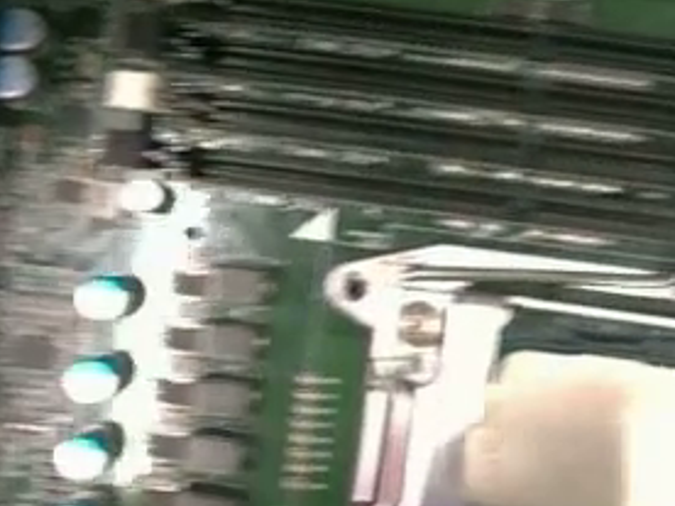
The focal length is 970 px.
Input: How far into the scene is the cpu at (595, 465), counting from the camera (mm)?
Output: It's about 173 millimetres away.
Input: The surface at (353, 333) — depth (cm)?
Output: Approximately 18.5 centimetres.
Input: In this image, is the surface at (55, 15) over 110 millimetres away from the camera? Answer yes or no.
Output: Yes
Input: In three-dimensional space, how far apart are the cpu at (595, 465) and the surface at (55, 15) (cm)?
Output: Close to 13.3 centimetres.
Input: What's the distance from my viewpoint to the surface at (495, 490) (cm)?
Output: Its depth is about 17.6 centimetres.
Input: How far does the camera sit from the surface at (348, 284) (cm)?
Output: 18.6 centimetres from the camera.
